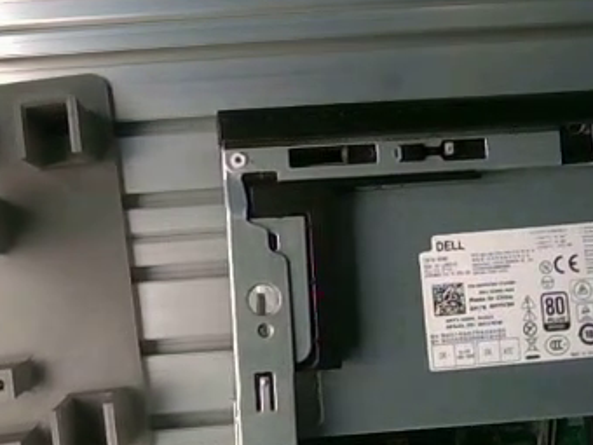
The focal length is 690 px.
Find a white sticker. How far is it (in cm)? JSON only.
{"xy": [555, 294], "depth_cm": 21.8}
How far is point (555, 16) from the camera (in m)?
0.38
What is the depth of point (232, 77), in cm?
37.7
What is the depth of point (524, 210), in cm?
21.9
